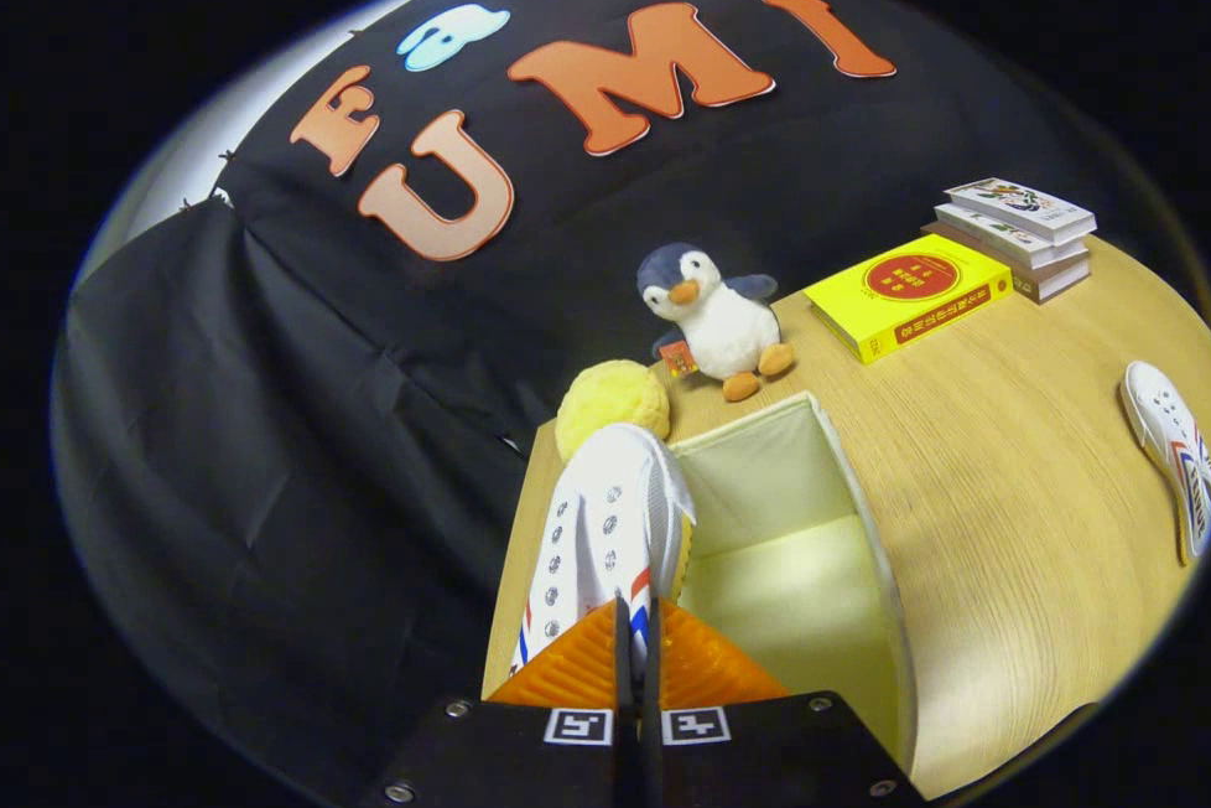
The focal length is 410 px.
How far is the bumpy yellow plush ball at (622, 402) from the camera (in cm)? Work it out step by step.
True span ≈ 14.6 cm
Edge pixels: (556, 418), (666, 393)
Span in pixels = √((666 − 556)² + (418 − 393)²) = 113 px
Depth = focal length × true span ÷ span in pixels = 410 × 14.6 ÷ 113 = 53.0 cm
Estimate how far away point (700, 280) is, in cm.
44.0
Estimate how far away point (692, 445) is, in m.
0.26
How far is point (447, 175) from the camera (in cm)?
52.3
